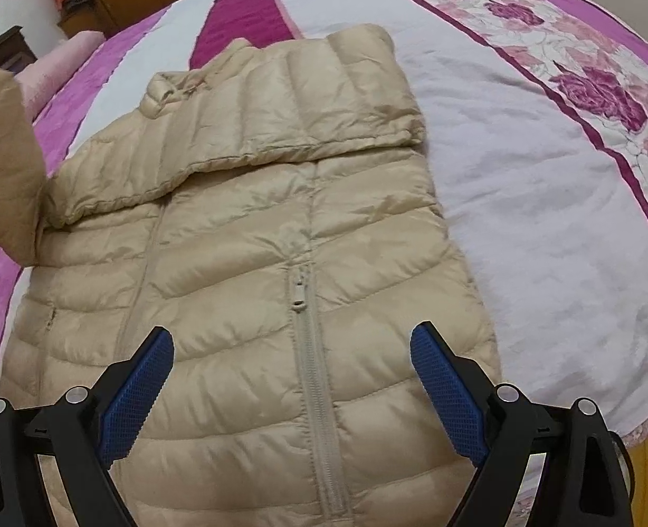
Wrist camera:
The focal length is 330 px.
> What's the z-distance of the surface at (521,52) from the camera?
26.7 cm
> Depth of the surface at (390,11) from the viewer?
37.0 cm
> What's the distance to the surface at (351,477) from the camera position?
12.8 cm
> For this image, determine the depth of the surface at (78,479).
3.8 cm
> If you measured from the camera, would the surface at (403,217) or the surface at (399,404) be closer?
The surface at (399,404)
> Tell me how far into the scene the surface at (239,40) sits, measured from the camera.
34.2 cm
